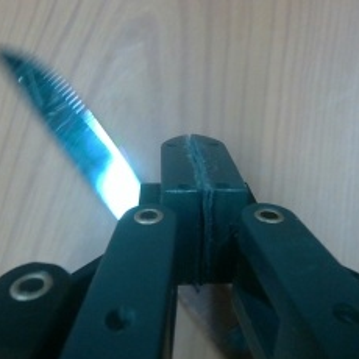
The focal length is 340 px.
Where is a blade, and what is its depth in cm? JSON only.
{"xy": [66, 120], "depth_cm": 12.6}
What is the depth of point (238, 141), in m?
0.110
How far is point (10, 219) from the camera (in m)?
0.120
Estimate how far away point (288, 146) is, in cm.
10.7
